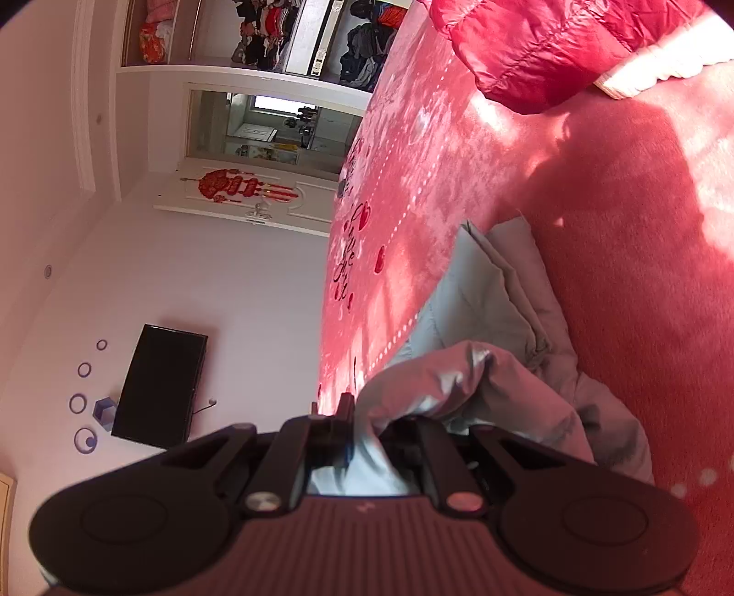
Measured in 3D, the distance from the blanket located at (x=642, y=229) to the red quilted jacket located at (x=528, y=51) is 0.11 metres.
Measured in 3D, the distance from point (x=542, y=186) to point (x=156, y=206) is 2.81 metres.
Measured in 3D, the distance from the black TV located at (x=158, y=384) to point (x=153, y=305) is 0.60 metres.
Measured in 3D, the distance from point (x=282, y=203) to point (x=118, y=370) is 1.79 metres.
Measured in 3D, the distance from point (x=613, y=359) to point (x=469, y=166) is 0.27 metres.
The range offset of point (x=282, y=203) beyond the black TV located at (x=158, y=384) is 1.12 metres.
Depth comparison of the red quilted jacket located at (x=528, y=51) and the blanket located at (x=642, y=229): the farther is the blanket.
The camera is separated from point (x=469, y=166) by 0.34 metres.
